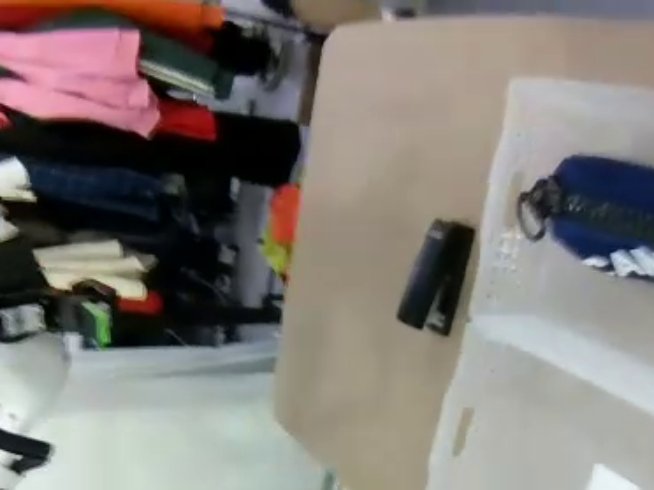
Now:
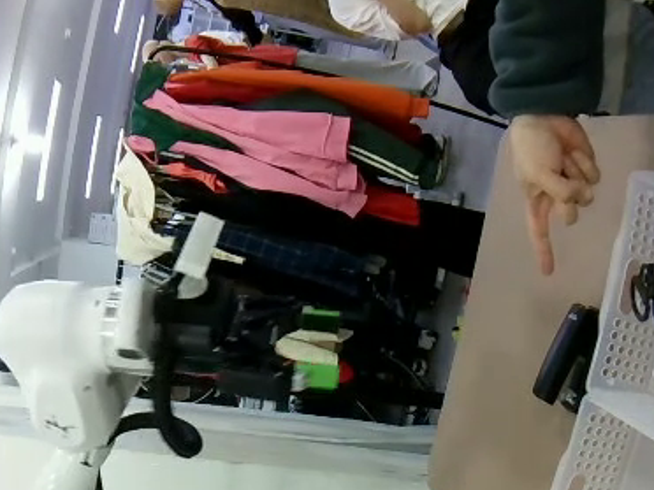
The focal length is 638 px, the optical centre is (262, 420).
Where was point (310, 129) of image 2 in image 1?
[96, 47]
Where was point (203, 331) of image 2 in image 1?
[29, 305]
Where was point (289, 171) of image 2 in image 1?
[75, 94]
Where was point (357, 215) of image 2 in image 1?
[151, 133]
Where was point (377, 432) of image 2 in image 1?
[192, 358]
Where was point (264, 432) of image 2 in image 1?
[79, 377]
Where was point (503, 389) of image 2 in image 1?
[353, 312]
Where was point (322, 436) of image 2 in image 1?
[136, 368]
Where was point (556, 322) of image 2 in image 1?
[416, 240]
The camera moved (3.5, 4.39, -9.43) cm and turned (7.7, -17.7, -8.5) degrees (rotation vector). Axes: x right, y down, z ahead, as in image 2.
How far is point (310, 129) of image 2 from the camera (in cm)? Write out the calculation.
Same point in image 1: (96, 47)
Lens distortion: too large to triangulate
Depth by eye: about 159.1 cm
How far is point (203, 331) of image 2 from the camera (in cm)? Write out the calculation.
Same point in image 1: (29, 305)
Lens distortion: too large to triangulate
Depth by eye: about 55.8 cm
